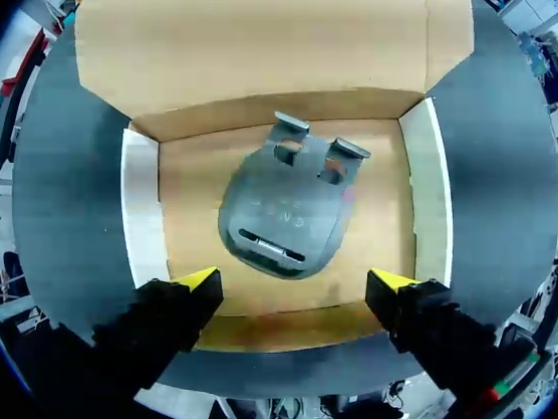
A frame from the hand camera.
In reality, the metal phone stand is 8 centimetres wide.
The scene depth at the box is 11 centimetres.
The distance between the lens and the metal phone stand is 12 centimetres.
